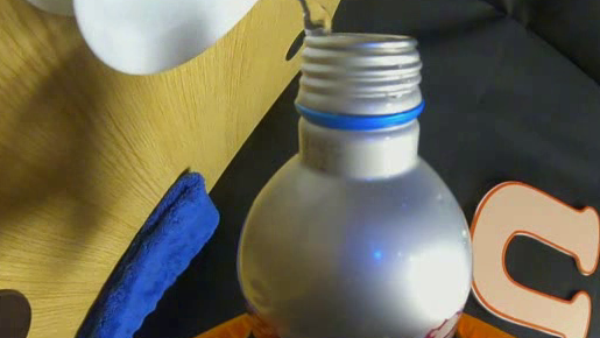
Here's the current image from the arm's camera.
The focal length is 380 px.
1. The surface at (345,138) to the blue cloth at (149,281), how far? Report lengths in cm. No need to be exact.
32 cm
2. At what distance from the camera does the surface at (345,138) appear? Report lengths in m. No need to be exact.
The surface at (345,138) sits about 0.08 m away.
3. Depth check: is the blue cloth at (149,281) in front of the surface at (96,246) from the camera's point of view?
nope
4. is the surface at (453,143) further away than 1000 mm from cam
nope
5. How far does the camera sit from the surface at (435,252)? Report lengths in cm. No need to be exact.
It's 8 cm away.
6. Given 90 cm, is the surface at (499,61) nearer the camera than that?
yep
